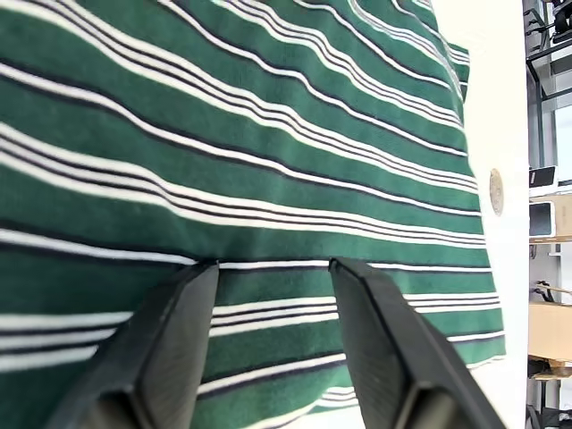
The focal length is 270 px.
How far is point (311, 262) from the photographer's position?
12.8 centimetres

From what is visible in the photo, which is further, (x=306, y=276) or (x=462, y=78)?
(x=462, y=78)

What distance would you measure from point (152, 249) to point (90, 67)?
0.217ft

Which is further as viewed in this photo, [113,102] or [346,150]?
[346,150]

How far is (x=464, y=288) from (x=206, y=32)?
0.22m

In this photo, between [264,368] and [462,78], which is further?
[462,78]

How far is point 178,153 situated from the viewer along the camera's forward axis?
0.10 m

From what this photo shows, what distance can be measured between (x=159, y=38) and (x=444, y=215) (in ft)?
0.66

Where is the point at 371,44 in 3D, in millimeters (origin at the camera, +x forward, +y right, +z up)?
(170, 55, 119)

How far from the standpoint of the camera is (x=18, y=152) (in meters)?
0.08

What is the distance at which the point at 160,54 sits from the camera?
0.10 meters

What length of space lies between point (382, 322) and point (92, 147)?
104 mm

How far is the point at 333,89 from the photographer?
0.15 m

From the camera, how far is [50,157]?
8.6cm

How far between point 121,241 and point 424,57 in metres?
0.23

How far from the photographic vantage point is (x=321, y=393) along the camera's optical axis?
122 mm

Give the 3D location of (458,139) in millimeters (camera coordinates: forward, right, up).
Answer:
(217, 140, 75)

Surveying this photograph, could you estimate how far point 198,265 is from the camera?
0.10 m

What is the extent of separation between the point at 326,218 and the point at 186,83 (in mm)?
85

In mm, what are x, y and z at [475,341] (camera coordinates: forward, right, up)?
(200, 142, -80)

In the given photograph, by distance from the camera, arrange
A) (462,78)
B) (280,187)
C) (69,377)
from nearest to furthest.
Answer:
(69,377) → (280,187) → (462,78)

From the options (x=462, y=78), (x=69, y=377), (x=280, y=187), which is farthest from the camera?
(x=462, y=78)

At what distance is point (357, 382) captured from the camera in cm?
7.3
